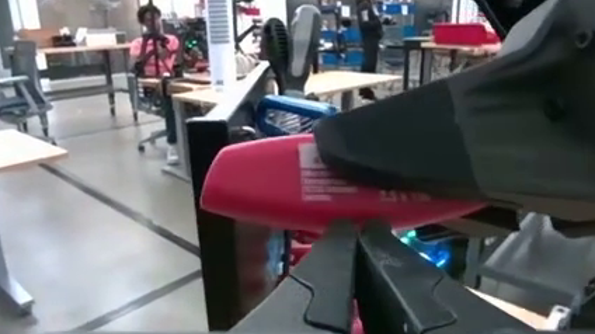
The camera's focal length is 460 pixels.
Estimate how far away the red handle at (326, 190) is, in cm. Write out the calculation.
True size ≈ 5.9 cm
Edge pixels: (214, 160), (439, 221)
Apparent size = √((439 − 214)² + (221 − 160)²) = 233 px
Depth = focal length × true size ÷ apparent size = 460 × 5.9 ÷ 233 = 11.6 cm
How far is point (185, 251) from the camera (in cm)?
259.9
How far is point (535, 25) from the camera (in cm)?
12.1
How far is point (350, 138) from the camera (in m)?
0.110
